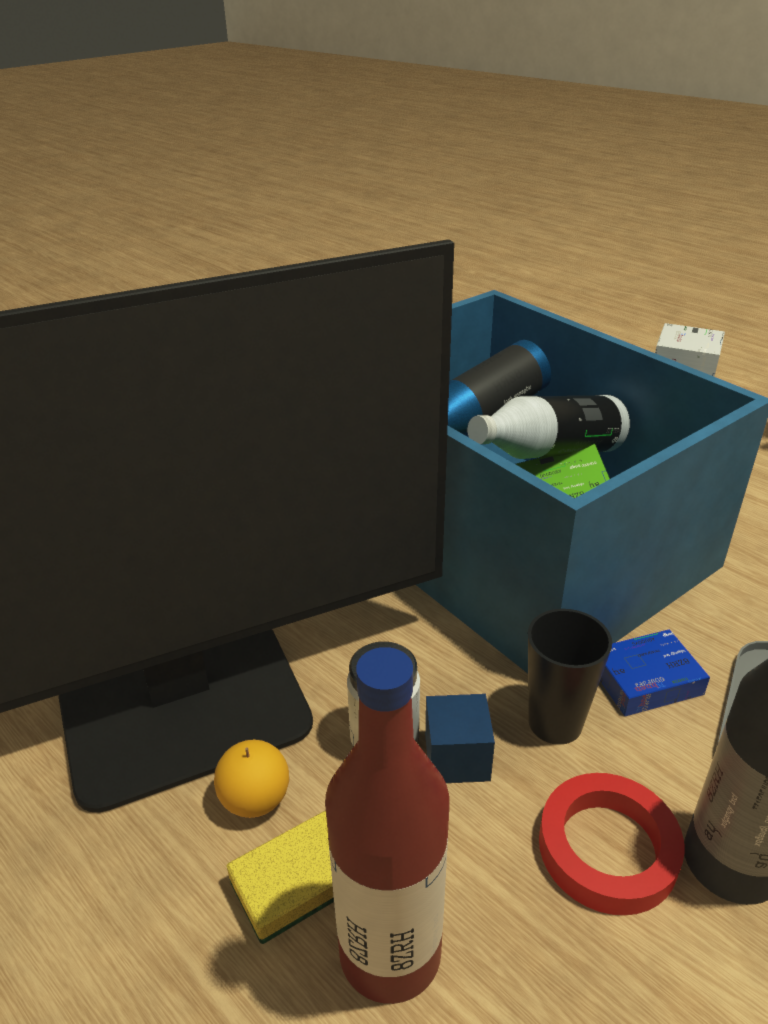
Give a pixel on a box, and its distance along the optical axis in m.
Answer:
(652, 673), 0.787 m

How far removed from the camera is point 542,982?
58.5cm

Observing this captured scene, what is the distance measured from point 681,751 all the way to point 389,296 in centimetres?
48.4

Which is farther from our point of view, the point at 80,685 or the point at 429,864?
the point at 80,685

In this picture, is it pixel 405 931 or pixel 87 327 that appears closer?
pixel 405 931

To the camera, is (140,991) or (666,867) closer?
(140,991)

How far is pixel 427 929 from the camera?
0.53 m

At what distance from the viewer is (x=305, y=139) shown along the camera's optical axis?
112.33 inches

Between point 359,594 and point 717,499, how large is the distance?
0.39m

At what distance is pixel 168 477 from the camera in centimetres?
64.2

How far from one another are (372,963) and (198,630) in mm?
319

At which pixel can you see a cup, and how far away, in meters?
[560,683], 0.695 meters

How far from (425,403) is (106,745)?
426mm

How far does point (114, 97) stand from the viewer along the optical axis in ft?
11.81

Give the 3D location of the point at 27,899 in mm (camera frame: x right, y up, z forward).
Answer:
(-281, -305, 641)

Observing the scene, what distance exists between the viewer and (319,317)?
62.1 centimetres

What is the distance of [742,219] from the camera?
80.17 inches

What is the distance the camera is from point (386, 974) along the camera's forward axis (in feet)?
1.80

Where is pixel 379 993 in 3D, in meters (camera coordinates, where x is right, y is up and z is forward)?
(-0.003, -0.336, 0.568)
